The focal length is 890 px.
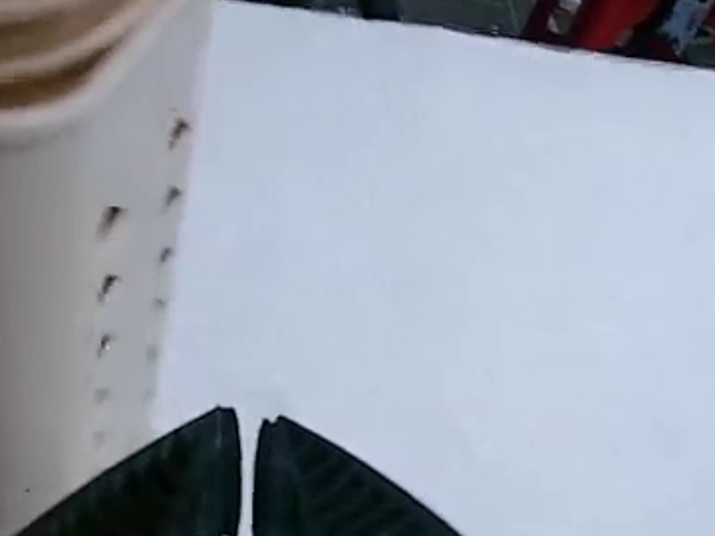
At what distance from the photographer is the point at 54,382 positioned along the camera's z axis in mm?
158

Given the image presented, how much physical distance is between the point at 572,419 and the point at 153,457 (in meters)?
0.218

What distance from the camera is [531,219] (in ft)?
1.251

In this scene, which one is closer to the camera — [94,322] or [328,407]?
[94,322]

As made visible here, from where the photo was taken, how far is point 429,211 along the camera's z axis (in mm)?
370

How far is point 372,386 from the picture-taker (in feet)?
0.985

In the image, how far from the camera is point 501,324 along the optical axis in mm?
335

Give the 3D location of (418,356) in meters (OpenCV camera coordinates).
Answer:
(0.021, 0.031, 0.315)

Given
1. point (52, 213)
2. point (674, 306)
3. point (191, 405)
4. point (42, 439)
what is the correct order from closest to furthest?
point (52, 213), point (42, 439), point (191, 405), point (674, 306)

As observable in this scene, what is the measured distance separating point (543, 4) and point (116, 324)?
5.163 feet

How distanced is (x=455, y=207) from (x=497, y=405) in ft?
0.325

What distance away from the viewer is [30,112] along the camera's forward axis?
0.368ft

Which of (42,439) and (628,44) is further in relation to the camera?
(628,44)

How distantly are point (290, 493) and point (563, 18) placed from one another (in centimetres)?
161.6

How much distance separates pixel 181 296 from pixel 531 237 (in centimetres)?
14.9

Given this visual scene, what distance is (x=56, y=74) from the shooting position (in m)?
0.120

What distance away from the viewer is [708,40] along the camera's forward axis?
55.32 inches

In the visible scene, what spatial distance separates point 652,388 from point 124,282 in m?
0.226

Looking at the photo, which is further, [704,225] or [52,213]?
[704,225]

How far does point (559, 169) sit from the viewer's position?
410 millimetres

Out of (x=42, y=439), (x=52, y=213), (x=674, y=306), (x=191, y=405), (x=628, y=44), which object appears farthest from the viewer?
(x=628, y=44)

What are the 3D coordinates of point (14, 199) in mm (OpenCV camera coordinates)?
(-47, -9, 121)

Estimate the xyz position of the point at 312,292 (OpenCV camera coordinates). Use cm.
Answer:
(-1.6, 0.9, 32.4)
